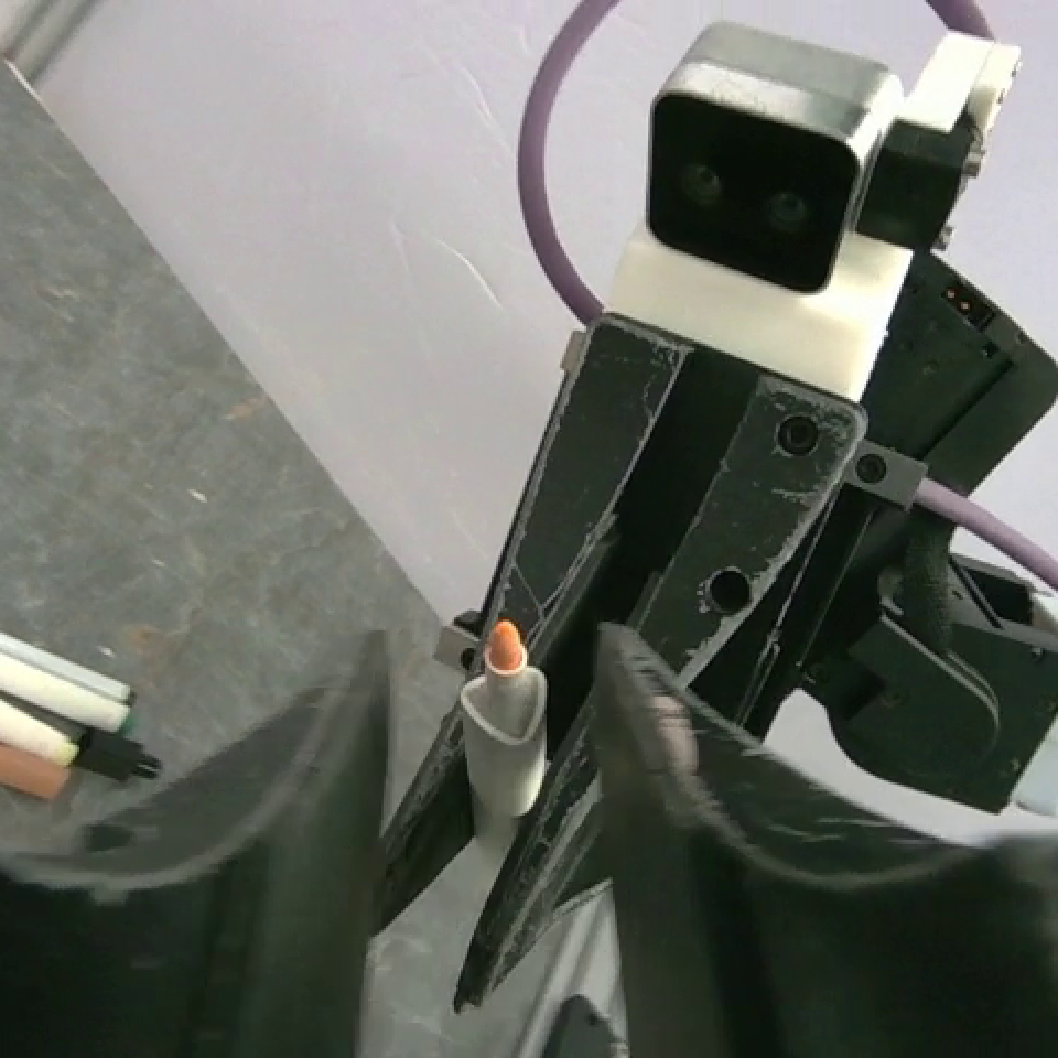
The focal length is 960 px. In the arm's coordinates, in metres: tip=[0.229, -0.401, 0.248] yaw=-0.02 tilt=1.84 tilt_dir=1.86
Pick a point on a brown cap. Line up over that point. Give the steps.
Brown cap: pixel (7, 765)
Going straight down, the gripper lands at: (485, 657)
Error right in the picture ≈ -0.012 m
Error up in the picture ≈ 0.139 m, ignoring height (the point only appears below the landing spot because of the viewpoint)
Picture right, in the arm's axes = (cos(yaw), sin(yaw)) = (cos(-0.02), sin(-0.02)) = (1.000, -0.020)
Picture up, in the arm's axes = (-sin(yaw), cos(yaw)) = (0.020, 1.000)
Move = error right × picture right + error up × picture up = -0.012 × (1.000, -0.020) + 0.139 × (0.020, 1.000) = (-0.009, 0.139) m
Goal = tip + move = (0.229, -0.401) + (-0.009, 0.139) = (0.220, -0.262) m
Length of the move = √((-0.009)² + 0.139²) = 0.139 m
Lined up to begin with (within 0.02 m)? 0.139 ≥ 0.02, so no
